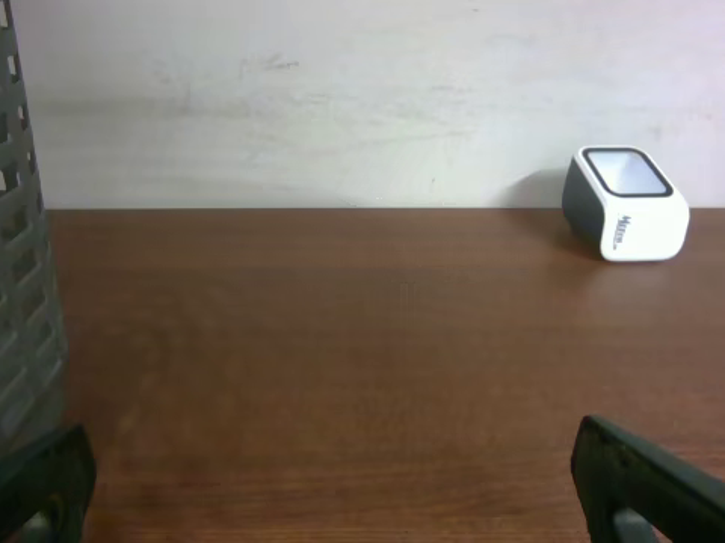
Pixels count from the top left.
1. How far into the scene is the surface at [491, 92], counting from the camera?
The camera is 22.6 inches from the surface at [491, 92].
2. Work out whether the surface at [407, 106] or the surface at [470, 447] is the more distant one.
That's the surface at [407, 106].
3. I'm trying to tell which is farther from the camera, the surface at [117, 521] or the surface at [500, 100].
The more distant is the surface at [500, 100].
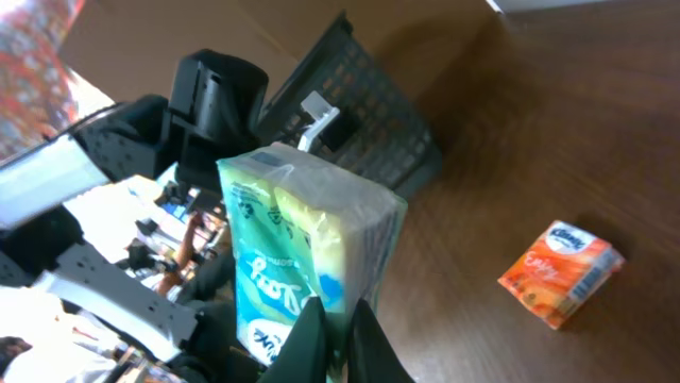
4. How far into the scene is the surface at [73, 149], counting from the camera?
The camera is 12.2 inches from the surface at [73, 149].
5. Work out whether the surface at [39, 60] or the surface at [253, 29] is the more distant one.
That's the surface at [39, 60].
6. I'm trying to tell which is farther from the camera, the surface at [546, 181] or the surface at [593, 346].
The more distant is the surface at [546, 181].
